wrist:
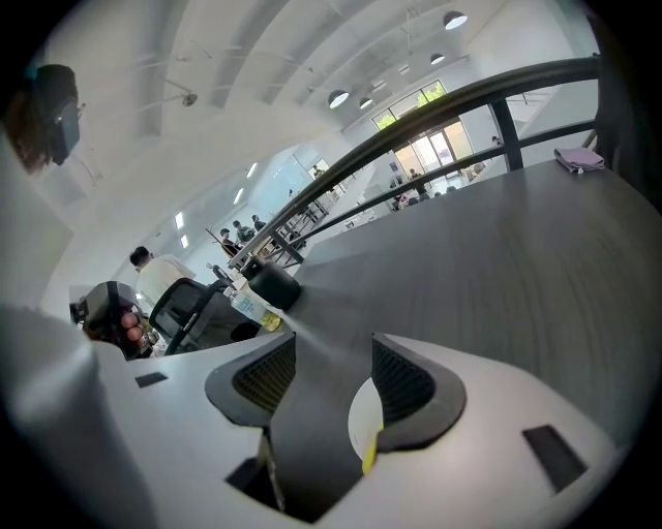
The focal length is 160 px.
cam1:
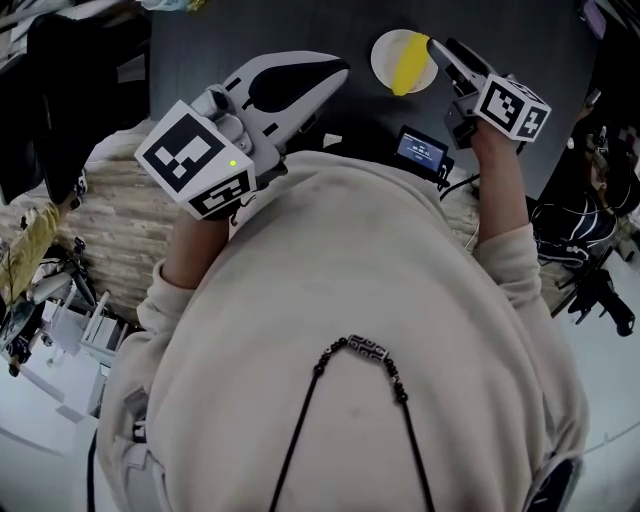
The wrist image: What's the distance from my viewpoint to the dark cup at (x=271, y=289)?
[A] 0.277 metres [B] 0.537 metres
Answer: B
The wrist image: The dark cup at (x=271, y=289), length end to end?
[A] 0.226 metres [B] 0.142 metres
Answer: A
